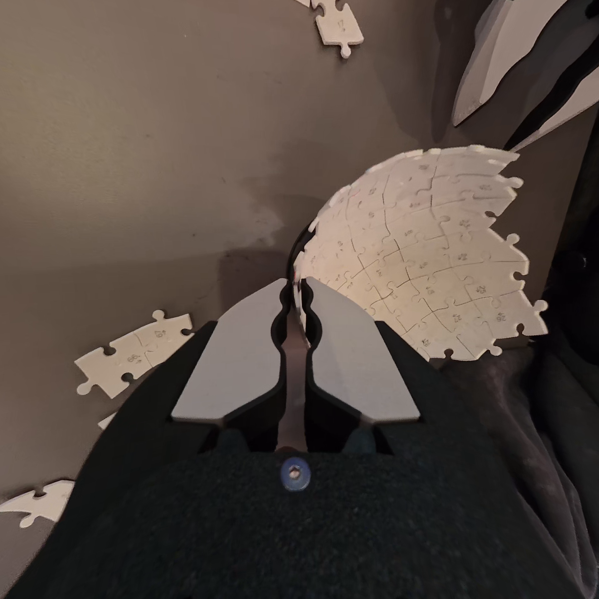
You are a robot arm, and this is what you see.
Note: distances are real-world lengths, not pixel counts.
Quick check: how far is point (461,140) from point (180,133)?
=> 8.2 inches.
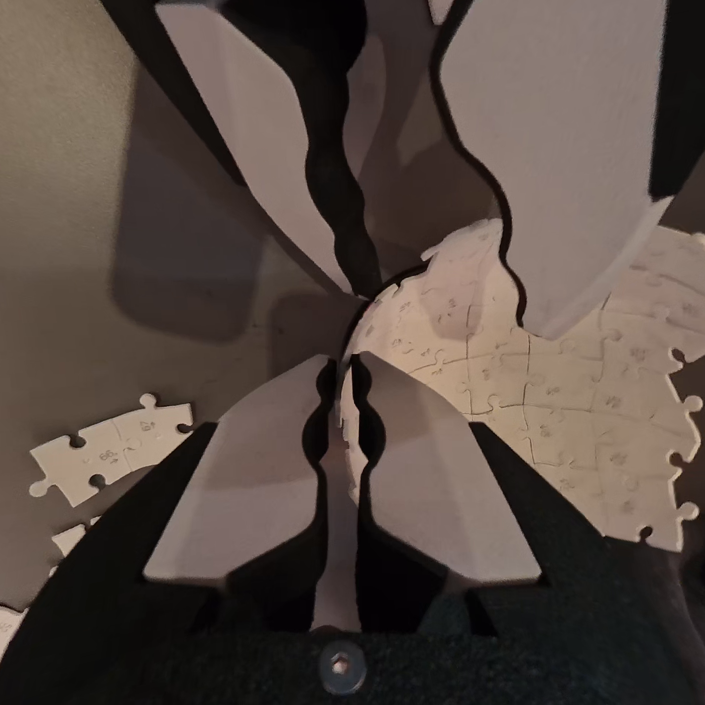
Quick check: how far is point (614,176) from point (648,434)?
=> 5.0 inches.
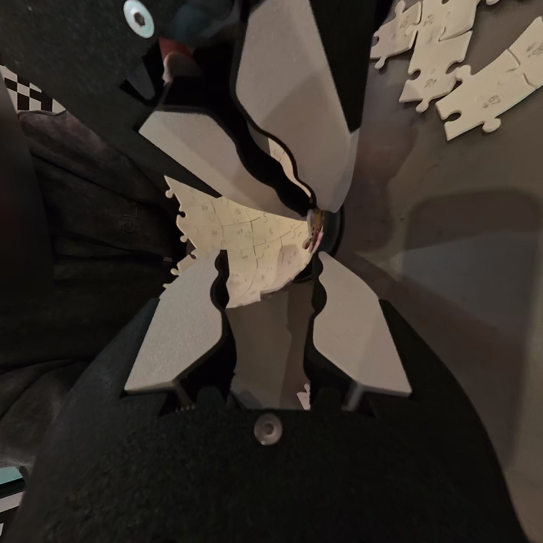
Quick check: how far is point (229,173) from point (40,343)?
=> 15.3 inches.
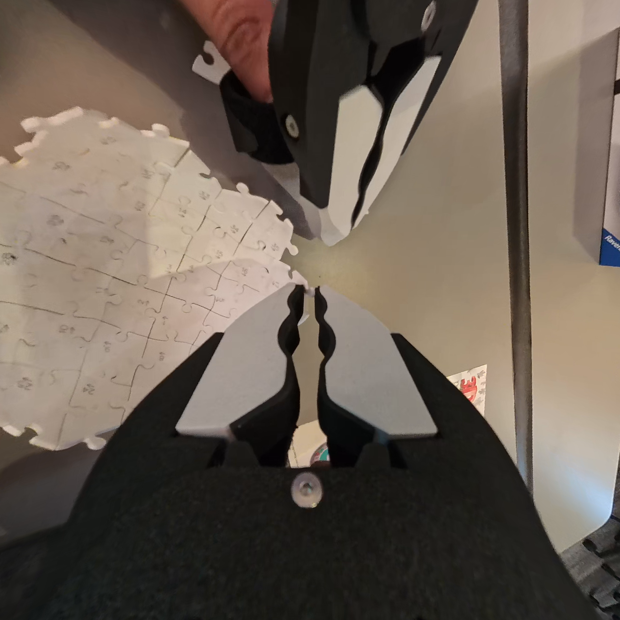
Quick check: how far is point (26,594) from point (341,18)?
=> 14.8 inches.
